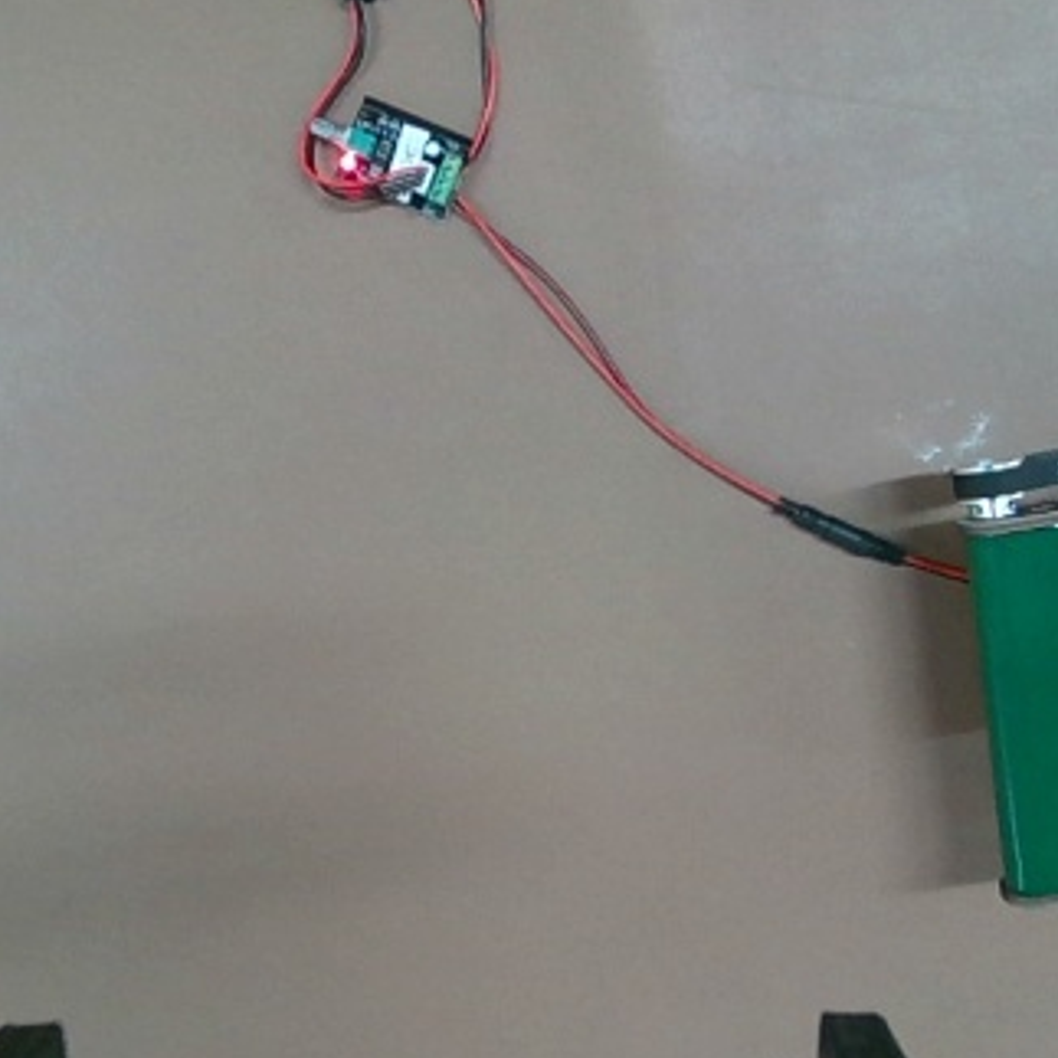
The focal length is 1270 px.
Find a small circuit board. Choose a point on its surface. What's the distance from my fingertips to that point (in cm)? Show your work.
Where the fingertips would meet: pixel (451, 1048), depth ≈ 16.4 cm
Small circuit board: pixel (394, 142), depth ≈ 52.6 cm
Forward = object depth − fingertip depth = 52.6 − 16.4 = 36.2 cm
Right of the fingertips ≈ -4.6 cm
Down from the fingertips ≈ -23.9 cm
Straight-line distance = √(forward² + right² + down²) = √(36.2² + (-4.6)² + (-23.9)²) = 43.6 cm
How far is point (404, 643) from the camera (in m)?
0.569
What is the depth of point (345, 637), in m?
0.569
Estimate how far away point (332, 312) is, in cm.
54.7
